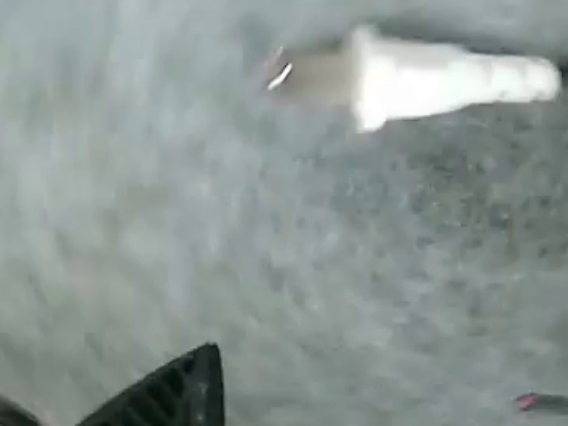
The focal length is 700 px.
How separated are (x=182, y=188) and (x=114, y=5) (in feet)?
0.135

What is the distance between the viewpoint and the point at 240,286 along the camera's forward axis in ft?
0.559

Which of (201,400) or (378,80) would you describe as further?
(378,80)

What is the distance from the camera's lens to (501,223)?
16.0 centimetres

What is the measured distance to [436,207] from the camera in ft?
0.521

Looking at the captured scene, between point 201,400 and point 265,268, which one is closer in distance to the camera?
point 201,400

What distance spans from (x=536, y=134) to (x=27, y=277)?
0.123 metres

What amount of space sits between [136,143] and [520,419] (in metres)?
0.122

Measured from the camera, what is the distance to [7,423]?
19.5 cm

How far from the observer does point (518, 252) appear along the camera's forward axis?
0.534 ft

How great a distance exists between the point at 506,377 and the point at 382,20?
96mm

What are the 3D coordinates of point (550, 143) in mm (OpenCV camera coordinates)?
(57, -15, 151)

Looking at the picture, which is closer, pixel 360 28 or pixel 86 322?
pixel 360 28

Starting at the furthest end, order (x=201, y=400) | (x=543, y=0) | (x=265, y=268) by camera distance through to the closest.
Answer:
(x=265, y=268), (x=543, y=0), (x=201, y=400)

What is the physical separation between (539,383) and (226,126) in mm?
103

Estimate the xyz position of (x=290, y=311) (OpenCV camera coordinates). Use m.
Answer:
(0.002, 0.025, 0.173)

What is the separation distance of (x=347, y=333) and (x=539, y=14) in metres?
0.084

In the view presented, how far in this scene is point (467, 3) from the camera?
0.140 metres

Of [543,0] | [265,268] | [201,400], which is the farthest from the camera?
[265,268]

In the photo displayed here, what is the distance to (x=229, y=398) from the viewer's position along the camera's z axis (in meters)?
0.186

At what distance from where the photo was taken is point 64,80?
0.151 m

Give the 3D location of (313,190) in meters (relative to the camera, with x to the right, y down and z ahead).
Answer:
(0.007, -0.005, 0.159)

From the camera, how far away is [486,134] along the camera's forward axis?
15.1 cm
